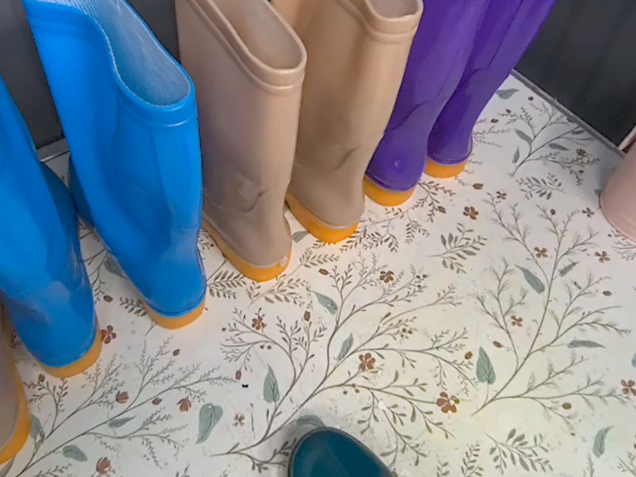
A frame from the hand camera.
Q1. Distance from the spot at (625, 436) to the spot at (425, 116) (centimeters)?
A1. 30.6 centimetres

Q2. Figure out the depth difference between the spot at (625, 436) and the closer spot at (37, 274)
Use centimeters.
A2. 14.6 centimetres

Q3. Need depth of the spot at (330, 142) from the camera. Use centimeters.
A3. 47.0 centimetres

